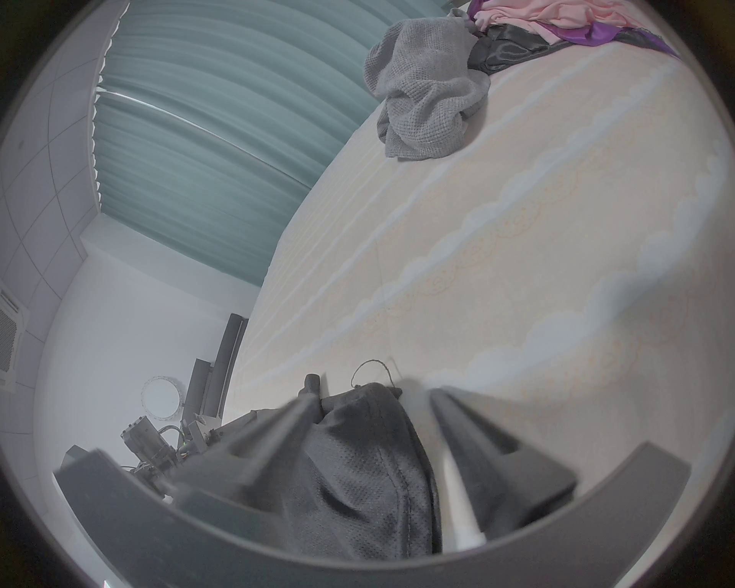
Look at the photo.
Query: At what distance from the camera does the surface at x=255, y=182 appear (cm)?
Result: Close to 132.1 cm.
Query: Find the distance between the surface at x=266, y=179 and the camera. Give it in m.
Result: 1.312 m or so.
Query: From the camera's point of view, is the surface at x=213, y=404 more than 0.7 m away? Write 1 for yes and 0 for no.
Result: 1
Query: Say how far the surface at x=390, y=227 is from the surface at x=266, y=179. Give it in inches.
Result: About 63.6 in.
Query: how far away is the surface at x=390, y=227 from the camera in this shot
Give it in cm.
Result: 18.1 cm from the camera.
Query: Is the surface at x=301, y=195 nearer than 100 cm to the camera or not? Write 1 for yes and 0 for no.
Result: 0
